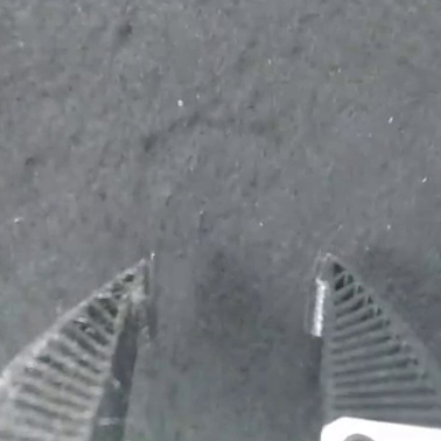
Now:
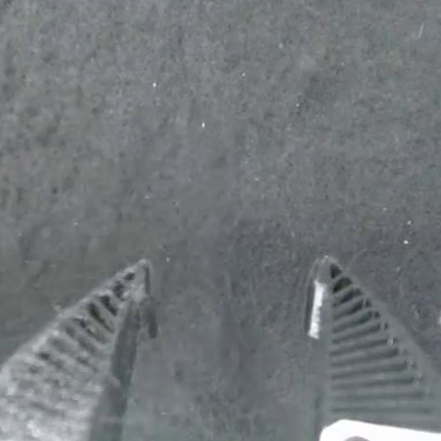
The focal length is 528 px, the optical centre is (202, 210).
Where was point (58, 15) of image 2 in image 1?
[325, 13]
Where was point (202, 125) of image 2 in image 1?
[421, 185]
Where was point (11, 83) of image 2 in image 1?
[250, 58]
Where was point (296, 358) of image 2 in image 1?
out of view
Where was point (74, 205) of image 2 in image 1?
[263, 208]
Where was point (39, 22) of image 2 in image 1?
[303, 11]
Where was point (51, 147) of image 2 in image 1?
[264, 140]
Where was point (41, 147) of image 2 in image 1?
[254, 136]
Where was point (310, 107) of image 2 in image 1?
out of view
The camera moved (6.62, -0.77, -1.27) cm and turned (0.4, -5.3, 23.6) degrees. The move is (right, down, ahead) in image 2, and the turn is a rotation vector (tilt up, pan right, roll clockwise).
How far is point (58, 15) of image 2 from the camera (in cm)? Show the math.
In image 1: (325, 13)
Lens distortion: small
With the camera's turn undone = (325, 13) rotated by (-0.4, 5.3, -23.6) degrees = (285, -30)
Shift in x = 285 - 58 = 227 px
Pixels from centre = 285 - 202 = 83 px
Depth = (focal length * move right - pixels from centre * move ahead) / shift = (528 * 6.62 - 83 * (-1.27)) / 227 = (3495.36 - (-105.41)) / 227 = 3600.77 / 227 = 15.9 cm
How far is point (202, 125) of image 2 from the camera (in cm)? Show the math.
In image 1: (421, 185)
Lens distortion: small
With the camera's turn undone = (421, 185) rotated by (-0.4, 5.3, -23.6) degrees = (450, 88)
Shift in x = 450 - 202 = 248 px
Pixels from centre = 450 - 202 = 248 px
Depth = (focal length * move right - pixels from centre * move ahead) / shift = (528 * 6.62 - 248 * (-1.27)) / 248 = (3495.36 - (-314.96)) / 248 = 3810.32 / 248 = 15.4 cm
